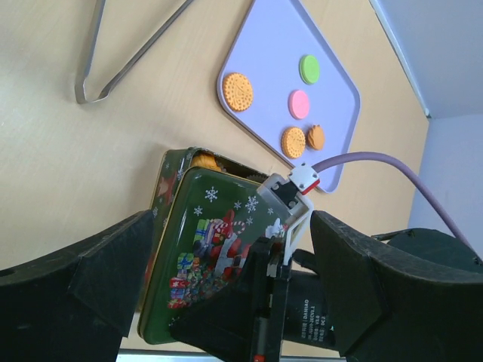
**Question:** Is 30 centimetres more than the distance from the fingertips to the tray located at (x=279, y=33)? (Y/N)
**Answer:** N

